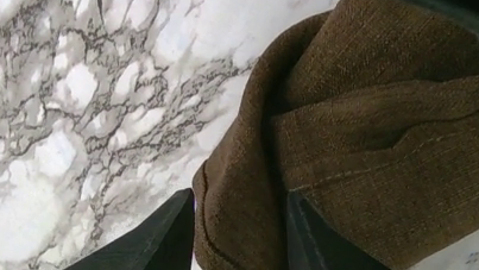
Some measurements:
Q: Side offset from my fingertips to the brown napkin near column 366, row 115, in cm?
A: right 4.2
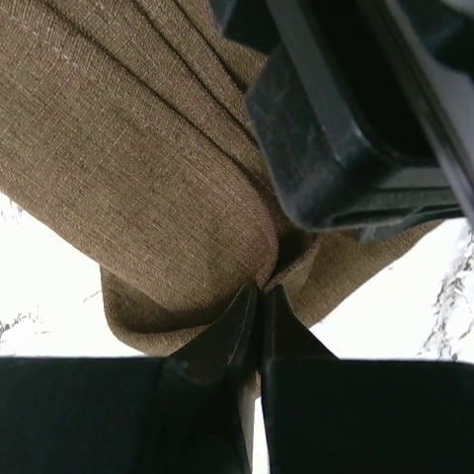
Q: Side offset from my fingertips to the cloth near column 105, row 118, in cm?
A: left 5.7
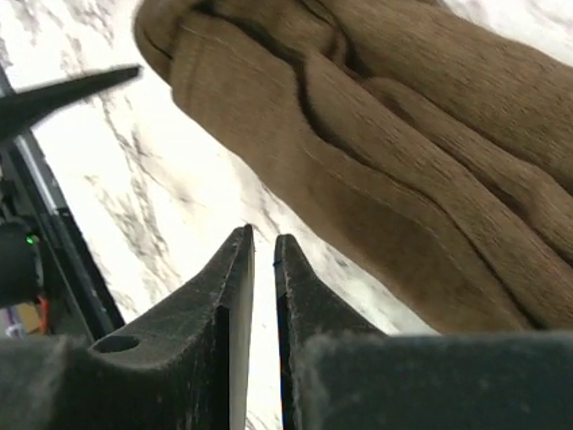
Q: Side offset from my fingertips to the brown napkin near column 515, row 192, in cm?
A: right 6.6
